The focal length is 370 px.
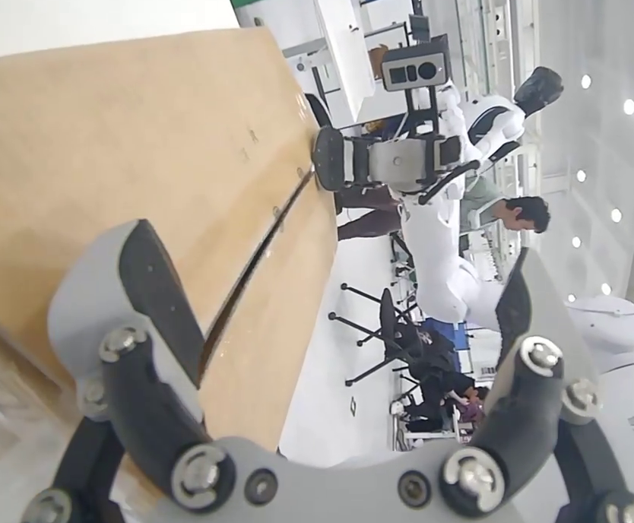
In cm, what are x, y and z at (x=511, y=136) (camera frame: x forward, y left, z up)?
(169.4, -95.8, 61.6)

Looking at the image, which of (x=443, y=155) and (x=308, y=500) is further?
(x=443, y=155)

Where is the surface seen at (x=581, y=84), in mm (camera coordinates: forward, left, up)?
(5169, -4152, 2772)

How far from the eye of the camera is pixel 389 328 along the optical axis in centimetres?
283.7

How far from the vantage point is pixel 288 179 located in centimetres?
30.1

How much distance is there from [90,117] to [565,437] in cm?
17.6

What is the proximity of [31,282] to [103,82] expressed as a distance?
0.08m

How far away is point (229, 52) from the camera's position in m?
0.24

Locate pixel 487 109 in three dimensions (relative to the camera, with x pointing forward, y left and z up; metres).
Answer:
(1.739, -0.866, 0.769)

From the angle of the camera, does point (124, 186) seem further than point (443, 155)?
No

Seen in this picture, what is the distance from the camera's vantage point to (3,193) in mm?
106

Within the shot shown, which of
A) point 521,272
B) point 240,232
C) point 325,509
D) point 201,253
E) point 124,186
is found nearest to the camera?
point 325,509

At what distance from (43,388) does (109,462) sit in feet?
0.17

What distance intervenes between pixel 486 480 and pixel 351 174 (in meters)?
0.31

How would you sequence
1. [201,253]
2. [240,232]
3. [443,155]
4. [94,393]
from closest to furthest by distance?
[94,393] < [201,253] < [240,232] < [443,155]

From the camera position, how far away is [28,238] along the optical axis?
0.11m

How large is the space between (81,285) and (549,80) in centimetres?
215.1

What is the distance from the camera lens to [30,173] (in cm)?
11.3

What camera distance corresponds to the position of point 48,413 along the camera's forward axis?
0.386ft

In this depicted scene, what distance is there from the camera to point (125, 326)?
8.5 cm

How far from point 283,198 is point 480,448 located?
0.24m

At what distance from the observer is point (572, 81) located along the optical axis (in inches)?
205.01
